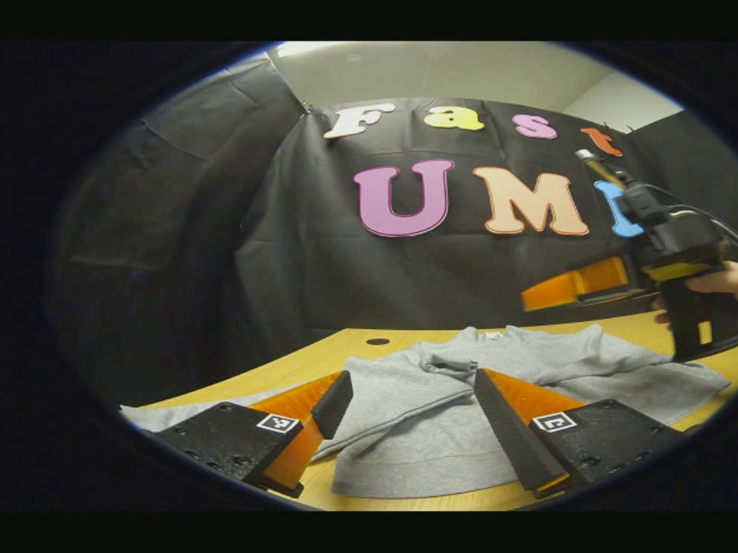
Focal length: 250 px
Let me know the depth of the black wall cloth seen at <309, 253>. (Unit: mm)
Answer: 732
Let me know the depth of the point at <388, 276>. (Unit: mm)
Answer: 670
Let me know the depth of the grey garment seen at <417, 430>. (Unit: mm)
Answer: 165
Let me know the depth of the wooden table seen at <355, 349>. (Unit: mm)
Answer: 489
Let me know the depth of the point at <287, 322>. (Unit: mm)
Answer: 724
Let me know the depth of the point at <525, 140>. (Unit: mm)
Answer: 607
